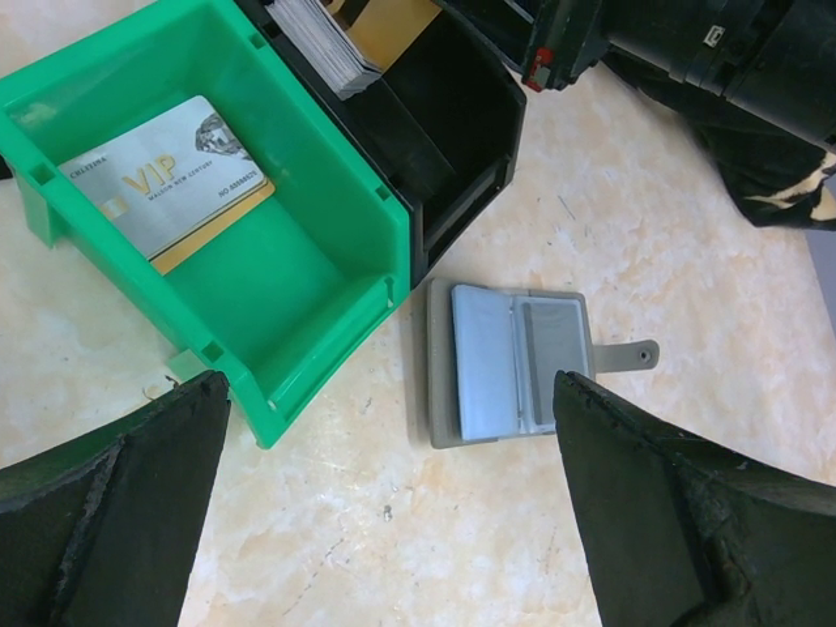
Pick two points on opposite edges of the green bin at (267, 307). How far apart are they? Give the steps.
Real size ≈ 18.0 cm
Edges: (73, 44), (339, 364)
Size in pixels = √((339 - 73)² + (364 - 44)²) = 416 px
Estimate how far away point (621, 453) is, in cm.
10.6
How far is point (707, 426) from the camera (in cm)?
49.2
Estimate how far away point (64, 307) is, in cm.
26.9
